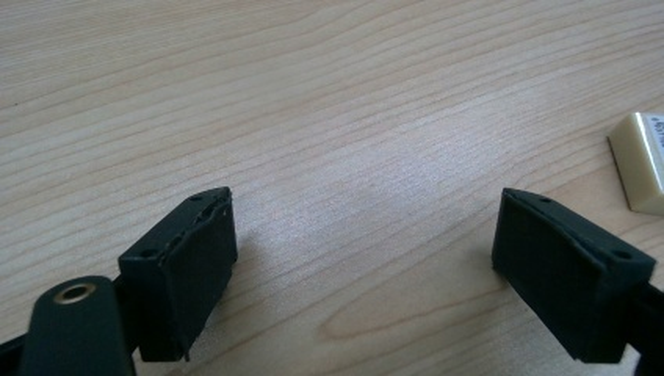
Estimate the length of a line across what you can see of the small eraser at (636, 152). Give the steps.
Physical span: about 3.3 cm
Edges: (636, 113), (636, 210)
Span in pixels = 210 - 113 = 97 px
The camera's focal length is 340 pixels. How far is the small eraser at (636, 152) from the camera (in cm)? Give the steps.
Depth = focal length * physical span / span in pixels = 340 * 3.3 / 97 = 11.6 cm
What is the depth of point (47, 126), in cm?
12.6
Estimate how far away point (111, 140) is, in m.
0.123
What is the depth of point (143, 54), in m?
0.145
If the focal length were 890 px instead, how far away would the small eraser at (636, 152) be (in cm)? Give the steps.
Depth = focal length * physical span / span in pixels = 890 * 3.3 / 97 = 30.3 cm
